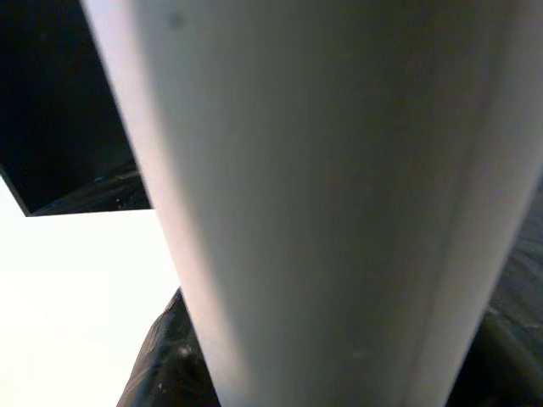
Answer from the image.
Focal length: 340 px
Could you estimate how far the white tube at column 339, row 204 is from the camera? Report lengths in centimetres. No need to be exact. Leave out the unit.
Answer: 5
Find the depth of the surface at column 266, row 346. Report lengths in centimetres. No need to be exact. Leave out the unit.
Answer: 6
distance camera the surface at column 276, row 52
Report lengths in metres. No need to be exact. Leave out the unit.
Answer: 0.04
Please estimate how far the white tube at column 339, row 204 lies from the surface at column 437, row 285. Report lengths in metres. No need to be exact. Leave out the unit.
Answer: 0.03
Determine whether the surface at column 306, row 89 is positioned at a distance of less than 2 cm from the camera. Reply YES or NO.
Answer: NO
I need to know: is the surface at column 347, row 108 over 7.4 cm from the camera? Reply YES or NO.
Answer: NO
